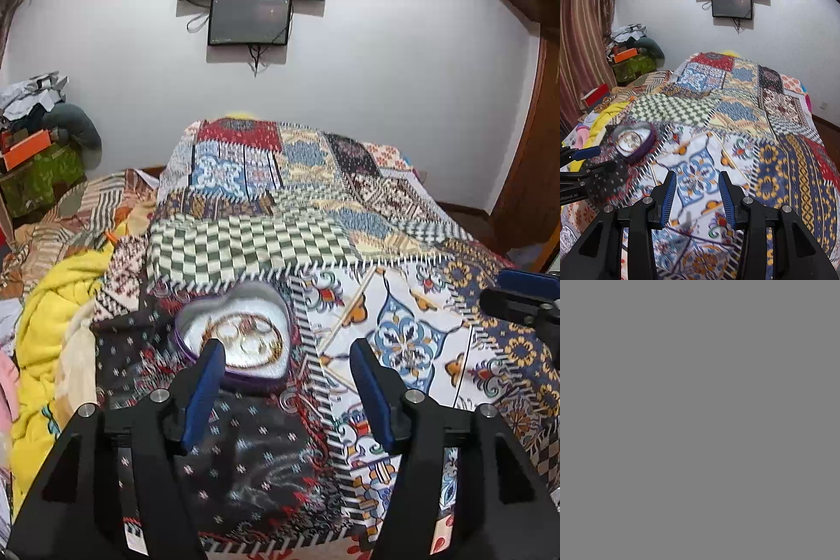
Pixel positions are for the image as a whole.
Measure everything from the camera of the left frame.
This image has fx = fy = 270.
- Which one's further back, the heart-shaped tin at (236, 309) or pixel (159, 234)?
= pixel (159, 234)
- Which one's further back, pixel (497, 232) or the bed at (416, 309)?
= pixel (497, 232)
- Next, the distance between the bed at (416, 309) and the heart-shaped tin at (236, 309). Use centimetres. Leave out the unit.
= 19.5
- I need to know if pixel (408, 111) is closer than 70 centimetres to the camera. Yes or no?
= no
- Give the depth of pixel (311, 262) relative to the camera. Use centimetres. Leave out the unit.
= 28.7
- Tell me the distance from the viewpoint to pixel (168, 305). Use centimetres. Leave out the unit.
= 23.8
